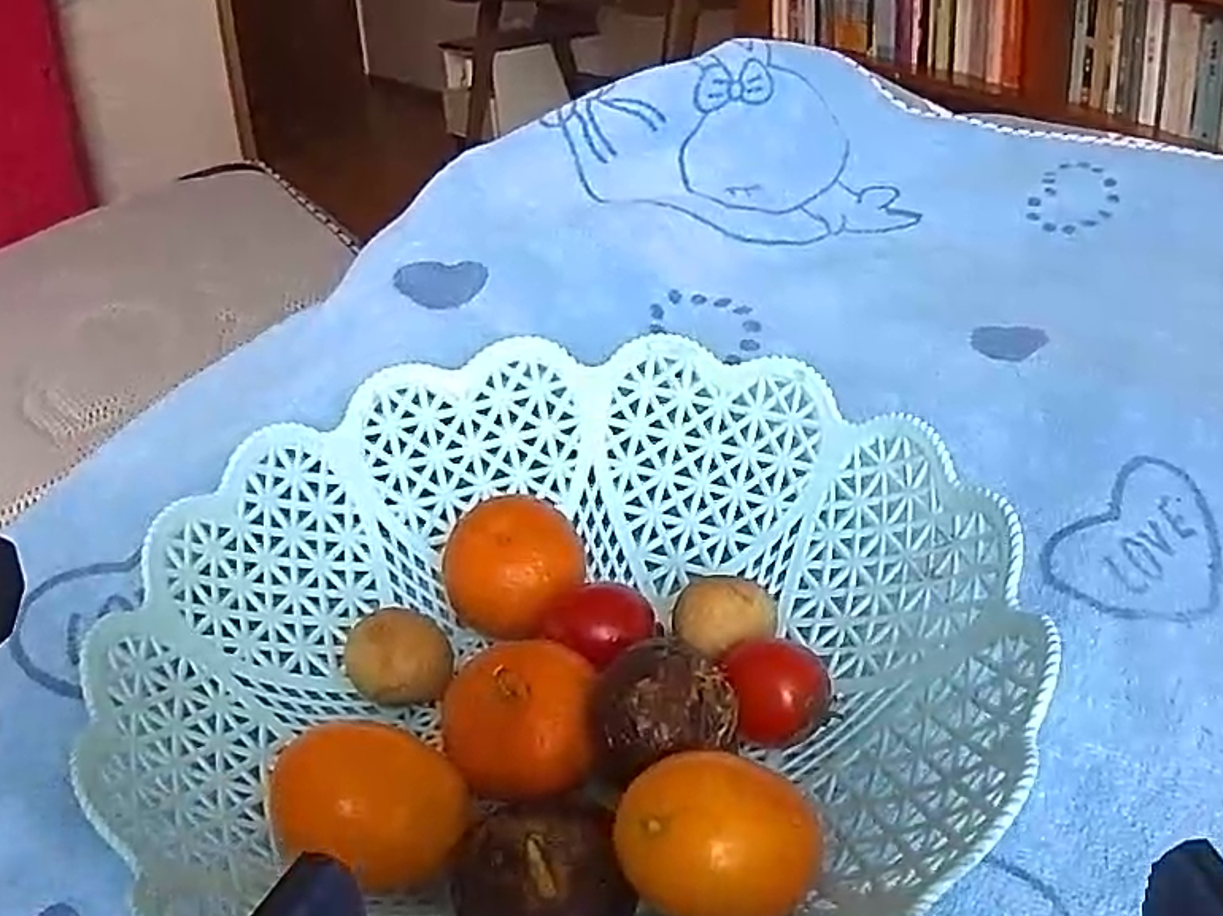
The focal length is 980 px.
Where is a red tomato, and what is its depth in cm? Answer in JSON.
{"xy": [783, 694], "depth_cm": 22.6}
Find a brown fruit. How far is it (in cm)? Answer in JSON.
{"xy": [661, 702], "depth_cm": 20.1}
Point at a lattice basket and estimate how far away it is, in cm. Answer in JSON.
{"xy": [686, 465], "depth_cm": 28.7}
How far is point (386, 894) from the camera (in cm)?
19.8
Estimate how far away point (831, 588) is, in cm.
26.2
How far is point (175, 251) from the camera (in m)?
1.576
